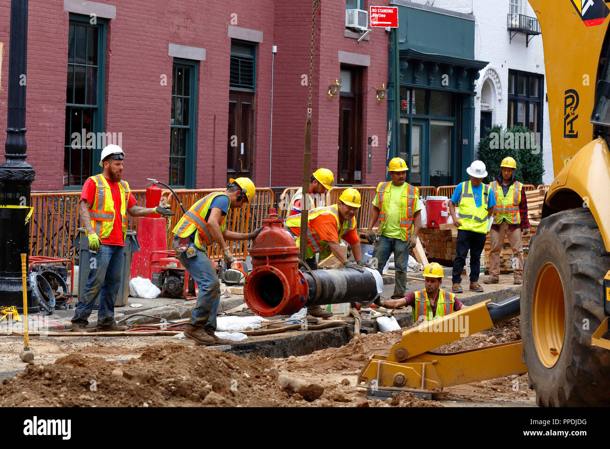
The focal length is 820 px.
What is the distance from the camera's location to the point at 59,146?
44.7ft

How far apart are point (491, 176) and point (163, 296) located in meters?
15.0

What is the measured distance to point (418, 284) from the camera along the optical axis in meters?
14.0

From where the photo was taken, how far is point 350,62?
19094mm

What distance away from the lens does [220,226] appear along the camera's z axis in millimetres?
8641

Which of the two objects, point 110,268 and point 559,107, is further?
point 110,268

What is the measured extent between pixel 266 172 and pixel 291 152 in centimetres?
71

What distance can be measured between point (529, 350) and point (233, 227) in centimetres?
958

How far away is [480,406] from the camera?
623cm

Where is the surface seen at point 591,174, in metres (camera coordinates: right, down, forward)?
(1.64, -0.29, 4.72)

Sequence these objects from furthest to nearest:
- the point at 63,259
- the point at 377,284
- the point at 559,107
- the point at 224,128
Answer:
the point at 224,128
the point at 63,259
the point at 377,284
the point at 559,107

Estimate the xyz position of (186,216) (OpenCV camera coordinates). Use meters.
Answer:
(-1.24, -0.09, 8.68)

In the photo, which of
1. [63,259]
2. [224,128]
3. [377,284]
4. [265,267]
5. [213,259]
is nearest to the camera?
[265,267]

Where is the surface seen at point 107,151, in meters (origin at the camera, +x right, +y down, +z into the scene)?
(-2.24, -0.82, 9.33)

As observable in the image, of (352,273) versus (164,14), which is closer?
(352,273)

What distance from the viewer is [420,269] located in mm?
15195

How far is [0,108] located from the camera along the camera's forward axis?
501 inches

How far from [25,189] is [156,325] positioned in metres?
2.29

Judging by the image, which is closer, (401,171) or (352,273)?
(352,273)

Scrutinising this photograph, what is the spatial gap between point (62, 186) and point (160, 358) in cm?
795

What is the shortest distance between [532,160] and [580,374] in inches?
851

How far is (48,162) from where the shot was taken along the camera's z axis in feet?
44.2

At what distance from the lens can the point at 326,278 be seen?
8055 millimetres
